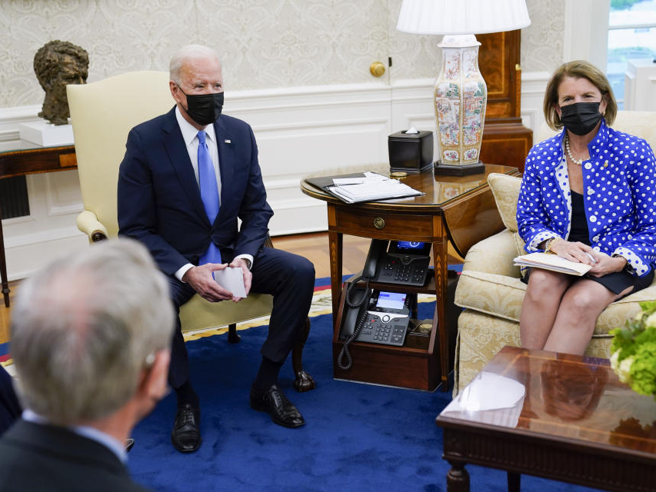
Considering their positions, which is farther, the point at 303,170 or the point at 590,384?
the point at 303,170

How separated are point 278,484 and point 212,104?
1.24m

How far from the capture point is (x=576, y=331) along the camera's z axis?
235 cm

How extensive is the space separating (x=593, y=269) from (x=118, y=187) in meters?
1.58

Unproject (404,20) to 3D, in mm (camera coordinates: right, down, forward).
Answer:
(296, -868, 3069)

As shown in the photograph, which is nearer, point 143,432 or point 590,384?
point 590,384

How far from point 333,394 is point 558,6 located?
288cm

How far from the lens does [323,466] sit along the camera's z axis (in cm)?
238

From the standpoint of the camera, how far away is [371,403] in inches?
109

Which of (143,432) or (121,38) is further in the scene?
(121,38)

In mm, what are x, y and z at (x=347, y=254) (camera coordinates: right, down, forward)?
(113, 50, 4515)

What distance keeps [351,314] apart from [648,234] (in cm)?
106

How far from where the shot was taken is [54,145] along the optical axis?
379 cm

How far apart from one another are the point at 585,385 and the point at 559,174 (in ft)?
3.00

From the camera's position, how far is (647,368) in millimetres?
1603

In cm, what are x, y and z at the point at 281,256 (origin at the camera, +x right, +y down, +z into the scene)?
(-16, 4, 274)

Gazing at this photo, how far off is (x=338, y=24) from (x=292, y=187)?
3.29 ft

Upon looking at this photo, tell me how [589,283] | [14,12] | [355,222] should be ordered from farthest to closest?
[14,12]
[355,222]
[589,283]

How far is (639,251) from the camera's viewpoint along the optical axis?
2.43m

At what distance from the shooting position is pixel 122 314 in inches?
35.7

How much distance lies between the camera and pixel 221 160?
2764 millimetres

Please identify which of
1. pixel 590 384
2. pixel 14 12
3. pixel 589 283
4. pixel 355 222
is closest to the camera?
pixel 590 384

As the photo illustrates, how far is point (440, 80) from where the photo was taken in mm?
3064
